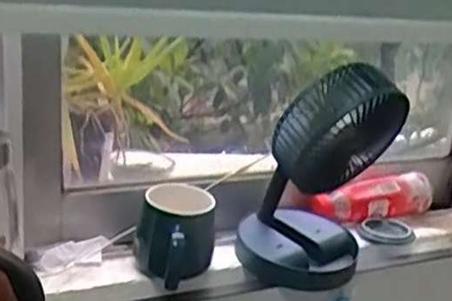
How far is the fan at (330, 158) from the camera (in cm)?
82.6
